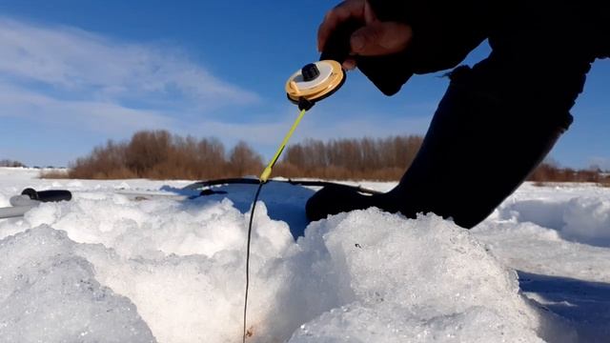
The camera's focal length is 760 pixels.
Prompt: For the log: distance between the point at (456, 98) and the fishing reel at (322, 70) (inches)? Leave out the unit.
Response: 9.3

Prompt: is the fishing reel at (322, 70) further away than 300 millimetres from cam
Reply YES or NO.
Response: YES.

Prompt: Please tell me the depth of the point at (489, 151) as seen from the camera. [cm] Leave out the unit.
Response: 94.0

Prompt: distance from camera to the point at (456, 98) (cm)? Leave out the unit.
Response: 97.9

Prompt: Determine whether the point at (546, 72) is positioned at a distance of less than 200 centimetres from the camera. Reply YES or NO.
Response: YES.

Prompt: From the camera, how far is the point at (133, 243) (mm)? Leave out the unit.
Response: 759

